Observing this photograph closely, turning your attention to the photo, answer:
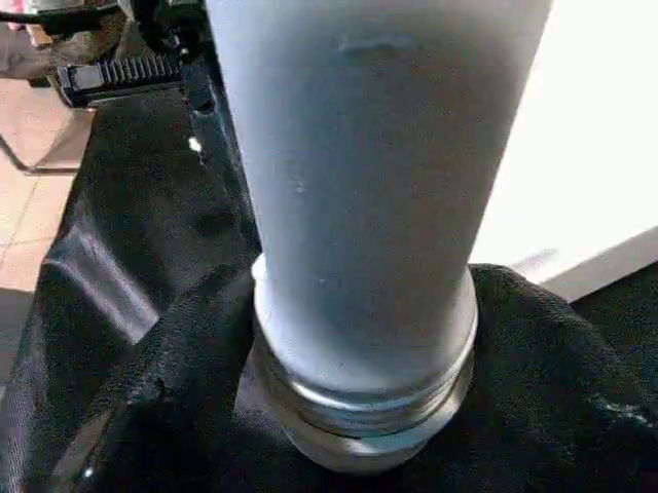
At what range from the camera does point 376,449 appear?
85 mm

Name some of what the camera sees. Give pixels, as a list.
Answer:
- leg (370, 185)

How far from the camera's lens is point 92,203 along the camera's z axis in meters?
0.17
